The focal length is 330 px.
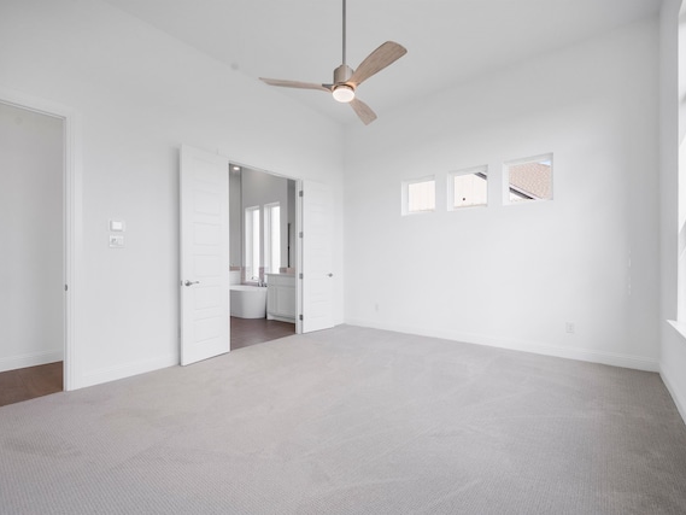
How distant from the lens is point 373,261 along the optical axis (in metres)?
5.59

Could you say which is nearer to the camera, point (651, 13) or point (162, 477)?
point (162, 477)

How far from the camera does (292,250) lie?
768cm

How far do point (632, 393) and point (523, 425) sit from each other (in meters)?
1.28

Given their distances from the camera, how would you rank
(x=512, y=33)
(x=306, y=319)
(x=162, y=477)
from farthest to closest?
(x=306, y=319), (x=512, y=33), (x=162, y=477)

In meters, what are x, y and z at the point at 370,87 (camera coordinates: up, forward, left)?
(2.43, 4.73, -0.41)

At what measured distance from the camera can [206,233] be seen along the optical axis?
396cm

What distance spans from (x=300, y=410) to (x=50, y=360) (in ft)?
11.0

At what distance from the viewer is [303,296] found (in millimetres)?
5253

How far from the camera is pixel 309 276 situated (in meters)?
5.35

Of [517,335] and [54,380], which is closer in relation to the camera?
[54,380]

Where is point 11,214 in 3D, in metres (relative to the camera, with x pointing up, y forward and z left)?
(0.47, 3.78, 3.54)

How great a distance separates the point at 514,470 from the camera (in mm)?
1770

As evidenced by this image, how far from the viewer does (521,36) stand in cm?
358

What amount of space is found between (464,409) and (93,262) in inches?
137

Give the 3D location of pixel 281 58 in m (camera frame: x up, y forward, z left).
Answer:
(2.44, 4.12, 0.74)

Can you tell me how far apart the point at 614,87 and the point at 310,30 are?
3.32m

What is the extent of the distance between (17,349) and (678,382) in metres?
6.26

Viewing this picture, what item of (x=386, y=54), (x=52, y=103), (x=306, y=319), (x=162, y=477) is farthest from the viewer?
(x=306, y=319)

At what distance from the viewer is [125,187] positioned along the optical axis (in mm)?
3405

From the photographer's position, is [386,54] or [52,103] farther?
[52,103]

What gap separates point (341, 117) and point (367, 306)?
328 centimetres

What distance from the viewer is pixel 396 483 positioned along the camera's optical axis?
1.71m
